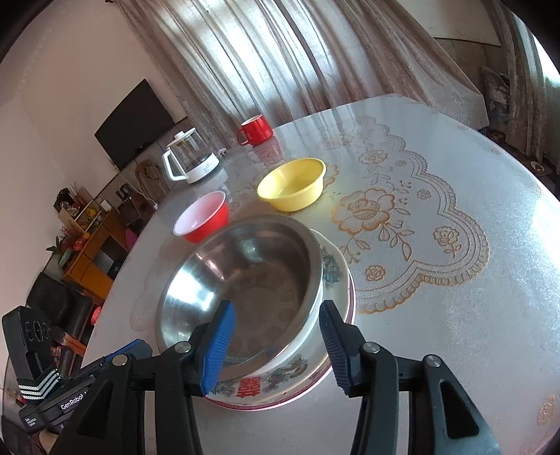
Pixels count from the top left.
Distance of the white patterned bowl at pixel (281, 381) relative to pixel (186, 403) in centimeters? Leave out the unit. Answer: 10.6
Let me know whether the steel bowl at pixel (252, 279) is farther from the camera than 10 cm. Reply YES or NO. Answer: YES.
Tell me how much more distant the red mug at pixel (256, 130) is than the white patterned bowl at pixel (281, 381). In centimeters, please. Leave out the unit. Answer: 53.0
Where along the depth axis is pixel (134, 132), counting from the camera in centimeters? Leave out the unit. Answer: 173.8
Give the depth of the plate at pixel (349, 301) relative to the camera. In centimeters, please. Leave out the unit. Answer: 15.3
